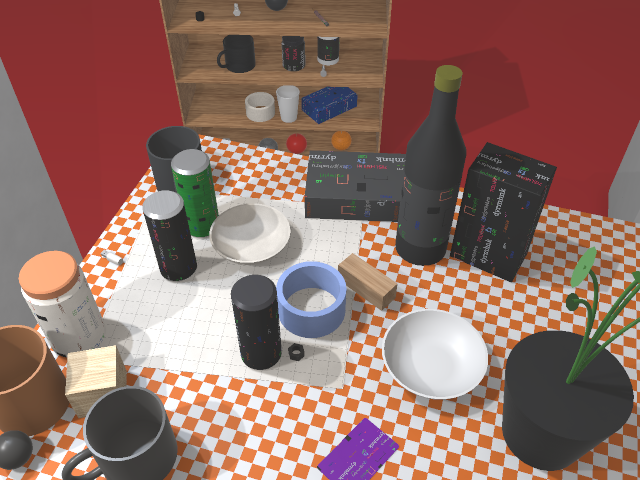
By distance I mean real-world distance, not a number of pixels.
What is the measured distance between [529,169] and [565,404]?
0.306 meters

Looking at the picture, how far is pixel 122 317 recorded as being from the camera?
0.907 meters

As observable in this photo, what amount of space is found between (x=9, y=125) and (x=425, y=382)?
0.922 metres

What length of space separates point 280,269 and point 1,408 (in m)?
0.397

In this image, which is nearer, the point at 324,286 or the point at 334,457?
the point at 334,457

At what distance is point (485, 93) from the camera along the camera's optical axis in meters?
2.496

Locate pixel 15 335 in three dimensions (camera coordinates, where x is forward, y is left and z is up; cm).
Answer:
(79.0, 36.0, -11.3)

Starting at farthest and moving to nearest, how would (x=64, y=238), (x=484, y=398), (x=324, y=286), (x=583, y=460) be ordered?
(x=64, y=238), (x=324, y=286), (x=484, y=398), (x=583, y=460)

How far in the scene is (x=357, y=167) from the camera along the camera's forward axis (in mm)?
1041

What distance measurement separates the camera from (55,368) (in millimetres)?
781

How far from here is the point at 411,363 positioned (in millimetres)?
853

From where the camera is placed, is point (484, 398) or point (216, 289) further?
point (216, 289)

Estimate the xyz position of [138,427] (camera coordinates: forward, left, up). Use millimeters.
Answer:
(795, 216, -223)

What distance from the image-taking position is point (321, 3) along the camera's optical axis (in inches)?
77.29

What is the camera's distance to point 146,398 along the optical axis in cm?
75.7

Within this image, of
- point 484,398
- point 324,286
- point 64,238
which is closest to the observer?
point 484,398

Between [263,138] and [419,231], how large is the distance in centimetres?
147.7

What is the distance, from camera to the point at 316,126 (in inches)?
82.60

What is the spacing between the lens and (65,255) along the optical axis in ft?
2.622

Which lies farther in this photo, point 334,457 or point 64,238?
point 64,238

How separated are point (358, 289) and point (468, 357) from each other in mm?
174

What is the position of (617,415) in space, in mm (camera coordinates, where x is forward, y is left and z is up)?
(680, -302, -178)

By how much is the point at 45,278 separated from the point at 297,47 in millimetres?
1348
